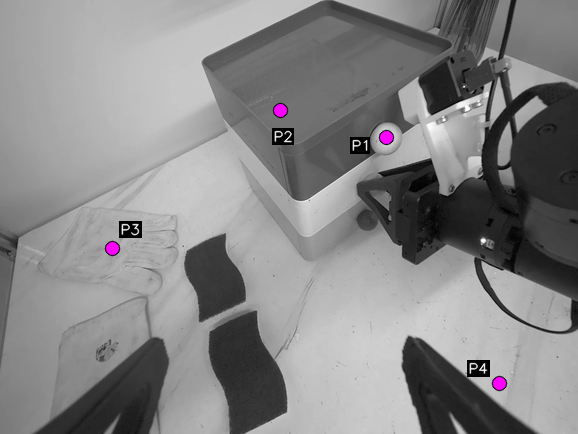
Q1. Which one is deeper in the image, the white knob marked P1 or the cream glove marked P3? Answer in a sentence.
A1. It would be the cream glove.

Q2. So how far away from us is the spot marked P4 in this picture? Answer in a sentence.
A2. The spot marked P4 sits about 10.6 inches away.

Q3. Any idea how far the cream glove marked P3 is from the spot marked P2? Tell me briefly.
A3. approx 15.4 inches

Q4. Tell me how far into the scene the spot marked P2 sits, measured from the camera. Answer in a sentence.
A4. It's 9.4 inches away.

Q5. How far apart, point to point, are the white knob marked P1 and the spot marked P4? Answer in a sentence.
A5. They're about 11.0 inches apart.

